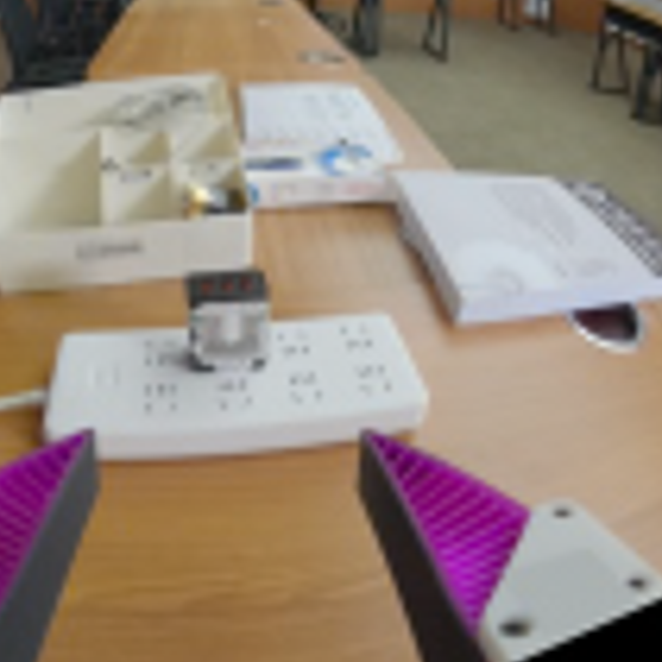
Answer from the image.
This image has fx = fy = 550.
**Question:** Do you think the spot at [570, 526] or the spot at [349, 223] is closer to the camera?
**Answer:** The spot at [570, 526].

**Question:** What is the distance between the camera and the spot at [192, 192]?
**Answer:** ~411mm.

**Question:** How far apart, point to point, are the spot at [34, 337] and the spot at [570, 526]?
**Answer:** ~364mm.

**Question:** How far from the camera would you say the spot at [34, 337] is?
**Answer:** ~355mm.

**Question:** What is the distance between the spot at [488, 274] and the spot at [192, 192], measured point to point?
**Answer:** ~242mm.

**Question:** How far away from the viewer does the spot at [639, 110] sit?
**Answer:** ~3243mm.

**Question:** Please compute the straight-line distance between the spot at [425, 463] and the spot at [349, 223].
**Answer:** ~400mm.

